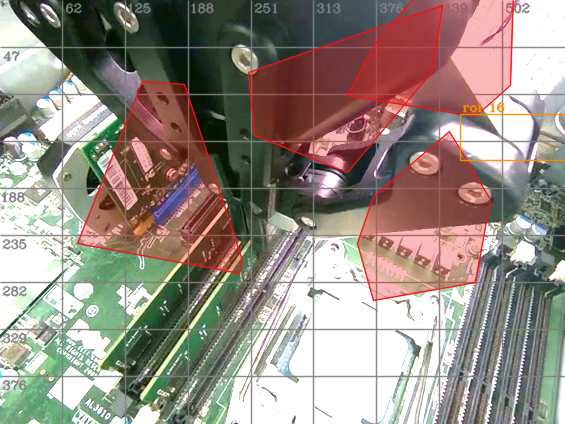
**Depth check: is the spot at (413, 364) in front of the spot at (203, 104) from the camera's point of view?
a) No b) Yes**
a) No

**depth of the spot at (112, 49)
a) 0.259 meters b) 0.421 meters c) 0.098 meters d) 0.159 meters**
c) 0.098 meters

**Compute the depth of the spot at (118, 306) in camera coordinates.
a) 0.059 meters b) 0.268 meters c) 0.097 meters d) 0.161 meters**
d) 0.161 meters

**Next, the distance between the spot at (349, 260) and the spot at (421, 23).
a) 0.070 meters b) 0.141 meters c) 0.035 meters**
b) 0.141 meters

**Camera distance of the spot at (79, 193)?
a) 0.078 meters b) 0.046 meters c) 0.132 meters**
c) 0.132 meters

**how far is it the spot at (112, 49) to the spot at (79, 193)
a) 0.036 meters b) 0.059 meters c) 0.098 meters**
b) 0.059 meters

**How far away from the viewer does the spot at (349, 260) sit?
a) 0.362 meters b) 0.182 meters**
b) 0.182 meters

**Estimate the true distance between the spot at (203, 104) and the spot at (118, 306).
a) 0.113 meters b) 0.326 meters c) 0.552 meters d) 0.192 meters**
a) 0.113 meters

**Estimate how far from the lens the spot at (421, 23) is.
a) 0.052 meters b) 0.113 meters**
a) 0.052 meters

